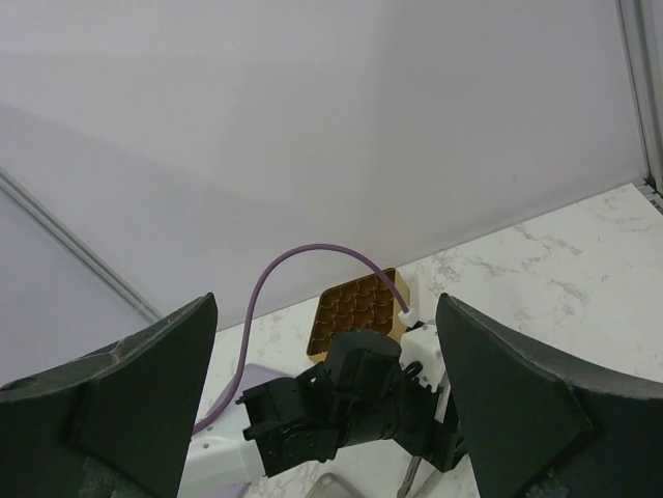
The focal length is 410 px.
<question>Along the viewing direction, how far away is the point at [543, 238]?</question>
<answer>About 72.2 cm</answer>
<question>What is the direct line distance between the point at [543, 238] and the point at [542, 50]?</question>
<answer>About 31.0 cm</answer>
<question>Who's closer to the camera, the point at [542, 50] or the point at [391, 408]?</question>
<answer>The point at [391, 408]</answer>
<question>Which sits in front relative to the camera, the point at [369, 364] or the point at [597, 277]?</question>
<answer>The point at [369, 364]</answer>
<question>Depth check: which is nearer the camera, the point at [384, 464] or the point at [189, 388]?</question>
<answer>The point at [189, 388]</answer>
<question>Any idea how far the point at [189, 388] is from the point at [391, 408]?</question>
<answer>About 34.0 cm</answer>
